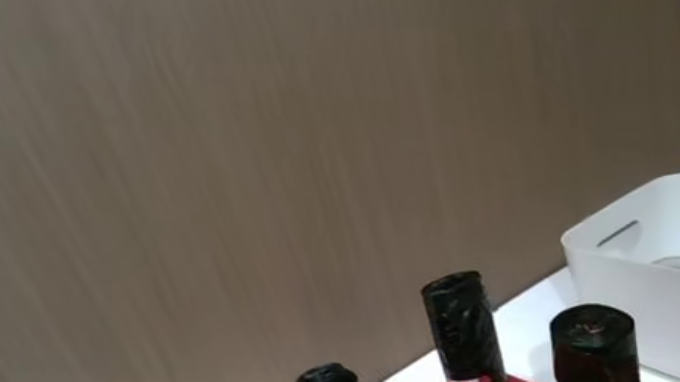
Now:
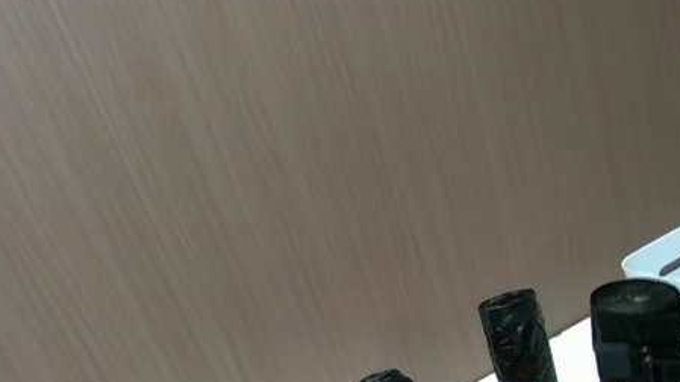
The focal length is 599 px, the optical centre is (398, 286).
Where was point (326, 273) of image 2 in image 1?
[254, 254]
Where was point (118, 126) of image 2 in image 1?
[5, 91]
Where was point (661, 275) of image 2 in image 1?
[597, 247]
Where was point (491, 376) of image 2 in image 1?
[431, 355]
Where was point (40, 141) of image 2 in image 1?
out of view
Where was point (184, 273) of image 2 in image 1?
[93, 259]
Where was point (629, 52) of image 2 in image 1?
[564, 19]
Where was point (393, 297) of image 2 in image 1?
[326, 278]
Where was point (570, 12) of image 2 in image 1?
out of view
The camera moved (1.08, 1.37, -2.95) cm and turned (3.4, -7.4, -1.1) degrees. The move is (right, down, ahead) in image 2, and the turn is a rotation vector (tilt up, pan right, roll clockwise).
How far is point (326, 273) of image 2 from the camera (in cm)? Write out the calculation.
In image 1: (254, 254)
Lens distortion: small
Corrected for the turn = (254, 254) rotated by (-3.4, 7.4, 1.1) degrees = (334, 288)
Parallax in y = 288 - 273 = 15 px
Pixels from centre = 288 - 286 = 2 px
Depth = (focal length * move down - pixels from centre * move ahead) / parallax = (599 * 1.37 - 2 * (-2.95)) / 15 = (820.63 - (-5.9)) / 15 = 826.53 / 15 = 55.1 cm
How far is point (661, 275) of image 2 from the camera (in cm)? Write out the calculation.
In image 1: (597, 247)
Lens distortion: small
Corrected for the turn = (597, 247) rotated by (-3.4, 7.4, 1.1) degrees = (687, 286)
Parallax in x = 687 - 661 = 26 px
Pixels from centre = 687 - 398 = 289 px
Depth = (focal length * move right - pixels from centre * move ahead) / parallax = (599 * 1.08 - 289 * (-2.95)) / 26 = (646.92 - (-852.55)) / 26 = 1499.47 / 26 = 57.7 cm
